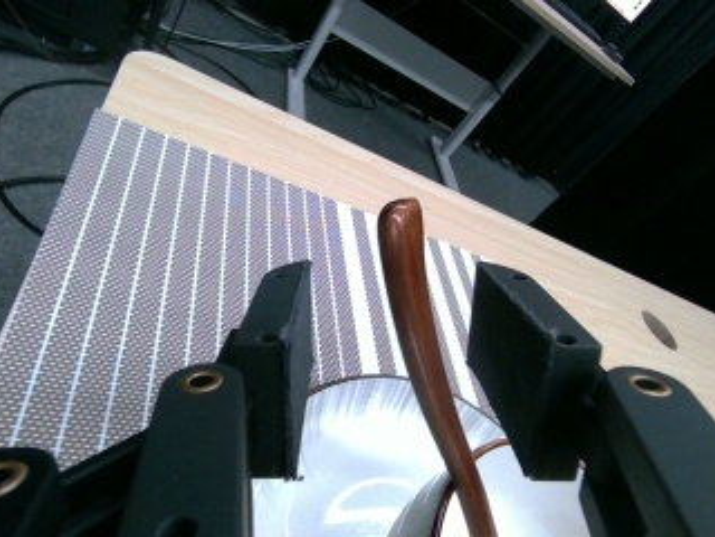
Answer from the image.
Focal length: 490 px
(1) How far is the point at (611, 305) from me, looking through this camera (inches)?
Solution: Approximately 19.1 in.
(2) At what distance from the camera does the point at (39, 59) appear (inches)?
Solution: The camera is 48.2 in from the point at (39, 59).
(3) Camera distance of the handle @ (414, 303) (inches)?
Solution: Maybe 4.1 in.
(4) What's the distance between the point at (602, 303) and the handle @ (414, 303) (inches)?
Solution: ~17.2 in
